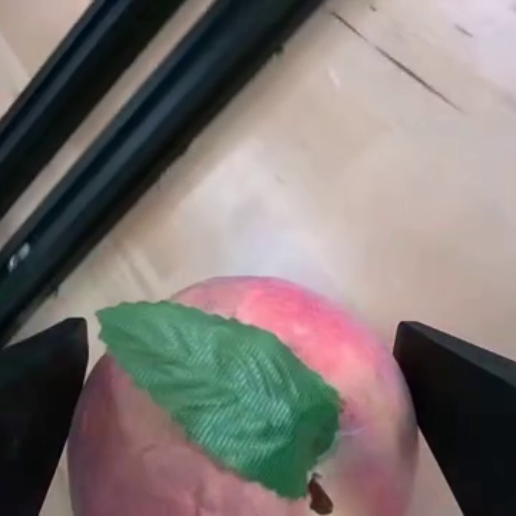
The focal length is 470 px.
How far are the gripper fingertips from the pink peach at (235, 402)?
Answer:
0.037 m, roughly.
